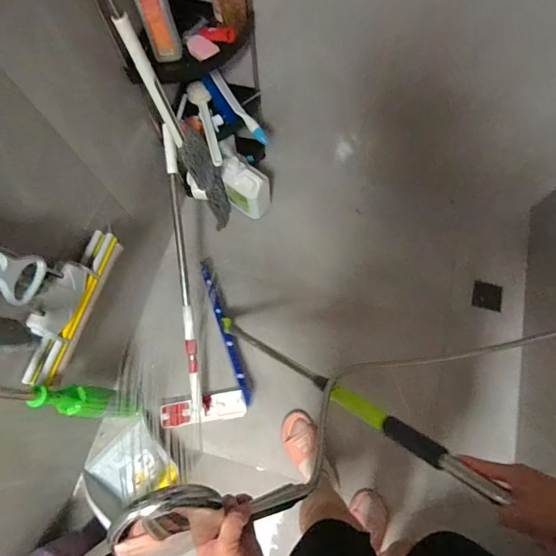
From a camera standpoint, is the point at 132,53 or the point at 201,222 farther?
the point at 201,222

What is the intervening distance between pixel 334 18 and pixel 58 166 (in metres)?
0.833

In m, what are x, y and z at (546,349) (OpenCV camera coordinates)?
(0.791, 0.211, 1.094)

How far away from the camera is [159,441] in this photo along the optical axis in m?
1.156

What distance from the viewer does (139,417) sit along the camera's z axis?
1.219 metres

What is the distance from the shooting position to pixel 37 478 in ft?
3.597

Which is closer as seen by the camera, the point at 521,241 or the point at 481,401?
the point at 481,401

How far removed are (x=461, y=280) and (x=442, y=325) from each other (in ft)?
0.636

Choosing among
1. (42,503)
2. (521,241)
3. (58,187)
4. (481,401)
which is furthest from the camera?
(521,241)

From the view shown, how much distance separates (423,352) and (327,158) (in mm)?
833

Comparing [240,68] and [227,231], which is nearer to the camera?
[240,68]

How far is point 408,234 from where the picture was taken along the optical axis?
149.1 cm

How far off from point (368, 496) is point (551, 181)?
1.202 meters

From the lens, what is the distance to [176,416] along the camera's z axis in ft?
4.009

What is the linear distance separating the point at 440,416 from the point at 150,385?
1.013 metres

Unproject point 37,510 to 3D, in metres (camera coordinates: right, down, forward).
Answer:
(-0.701, 0.677, 1.080)

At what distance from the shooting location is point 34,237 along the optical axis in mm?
717

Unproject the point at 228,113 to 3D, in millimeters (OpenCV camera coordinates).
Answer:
(-164, -545, 1228)

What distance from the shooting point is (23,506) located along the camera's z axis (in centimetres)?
105.3

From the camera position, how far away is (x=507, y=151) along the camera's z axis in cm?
130.2

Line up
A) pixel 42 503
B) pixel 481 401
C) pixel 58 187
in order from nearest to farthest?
1. pixel 58 187
2. pixel 42 503
3. pixel 481 401

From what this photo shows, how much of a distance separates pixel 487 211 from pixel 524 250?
0.217m

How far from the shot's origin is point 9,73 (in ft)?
2.079
